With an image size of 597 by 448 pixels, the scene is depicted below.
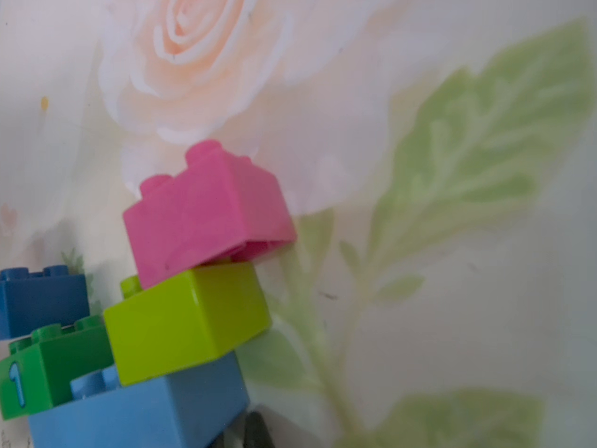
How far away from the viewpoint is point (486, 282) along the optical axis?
80mm

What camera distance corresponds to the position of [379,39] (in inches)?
3.50

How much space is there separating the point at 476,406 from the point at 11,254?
0.659 ft

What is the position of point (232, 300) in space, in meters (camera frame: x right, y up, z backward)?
(-0.017, -0.018, -0.078)

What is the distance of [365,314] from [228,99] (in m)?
0.07

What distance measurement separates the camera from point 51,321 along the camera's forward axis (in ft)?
0.34

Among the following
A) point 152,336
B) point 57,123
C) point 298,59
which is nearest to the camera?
point 152,336

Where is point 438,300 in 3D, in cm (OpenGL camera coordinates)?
(3.2, -1.7, -8.3)

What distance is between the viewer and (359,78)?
0.295ft

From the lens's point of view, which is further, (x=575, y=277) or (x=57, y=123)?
(x=57, y=123)

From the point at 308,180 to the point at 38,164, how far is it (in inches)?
5.28

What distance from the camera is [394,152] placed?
8.7cm

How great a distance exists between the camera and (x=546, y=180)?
78 millimetres

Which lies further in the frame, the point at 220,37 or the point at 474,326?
the point at 220,37

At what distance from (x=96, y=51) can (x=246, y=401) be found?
0.458ft

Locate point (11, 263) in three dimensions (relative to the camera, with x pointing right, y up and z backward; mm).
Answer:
(-151, -19, -138)

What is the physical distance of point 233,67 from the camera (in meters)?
0.10

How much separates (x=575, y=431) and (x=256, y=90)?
4.18 inches

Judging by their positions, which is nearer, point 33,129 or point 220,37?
point 220,37

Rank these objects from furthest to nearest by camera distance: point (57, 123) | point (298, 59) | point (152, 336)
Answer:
point (57, 123) → point (298, 59) → point (152, 336)

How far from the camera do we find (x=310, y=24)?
0.310 ft

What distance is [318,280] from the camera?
0.298 feet

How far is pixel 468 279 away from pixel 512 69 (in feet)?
0.14
